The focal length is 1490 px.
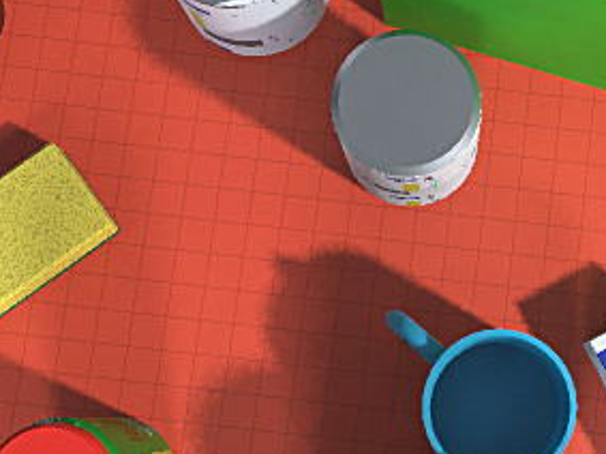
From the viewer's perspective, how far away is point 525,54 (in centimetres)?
80.4

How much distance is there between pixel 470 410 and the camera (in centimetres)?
80.5

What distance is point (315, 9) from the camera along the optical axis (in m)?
0.815

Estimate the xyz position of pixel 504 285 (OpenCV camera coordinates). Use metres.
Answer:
(0.111, 0.033, 0.816)

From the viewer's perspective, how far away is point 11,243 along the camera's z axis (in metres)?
0.818

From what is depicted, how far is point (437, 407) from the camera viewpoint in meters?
0.807

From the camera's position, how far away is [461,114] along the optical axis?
71.9 centimetres

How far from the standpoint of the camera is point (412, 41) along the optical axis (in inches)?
28.58

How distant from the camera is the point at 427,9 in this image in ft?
2.558

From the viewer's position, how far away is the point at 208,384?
0.824 m
